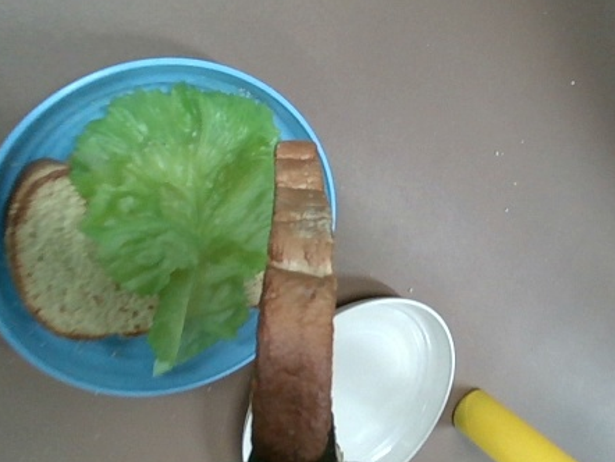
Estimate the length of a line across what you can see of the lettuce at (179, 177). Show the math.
Actual span: about 12.3 cm
Opposite edges: (136, 92), (248, 313)
Span in the image = sqrt((248 - 136)^2 + (313 - 92)^2) = 248 px
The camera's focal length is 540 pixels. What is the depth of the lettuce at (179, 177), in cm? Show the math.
Depth = focal length * actual span / span in the image = 540 * 12.3 / 248 = 26.8 cm
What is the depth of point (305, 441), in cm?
12.1
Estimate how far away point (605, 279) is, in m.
0.620
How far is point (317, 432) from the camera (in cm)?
12.1
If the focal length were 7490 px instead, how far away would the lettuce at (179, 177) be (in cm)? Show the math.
Depth = focal length * actual span / span in the image = 7490 * 12.3 / 248 = 371.5 cm
